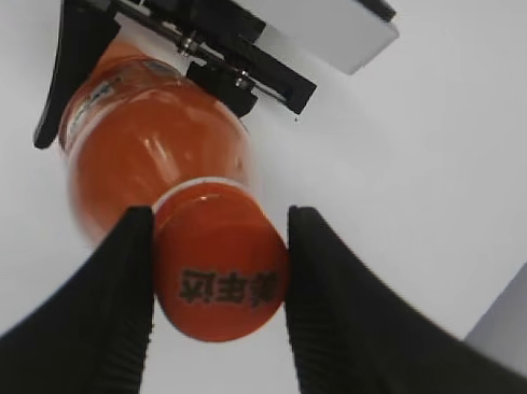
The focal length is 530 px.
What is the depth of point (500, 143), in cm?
44.1
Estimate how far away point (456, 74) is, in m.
0.41
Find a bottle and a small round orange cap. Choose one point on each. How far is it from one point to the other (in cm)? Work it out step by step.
Bottle: at (147, 140), depth ≈ 15.1 cm
Small round orange cap: at (219, 253), depth ≈ 10.5 cm
Difference across the image ≈ 3.1 cm
Depth difference = 15.1 − 10.5 = 4.6 cm
Straight-line distance = √(difference across the image² + depth difference²) = √(3.1² + 4.6²) = 5.5 cm
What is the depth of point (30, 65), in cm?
31.2
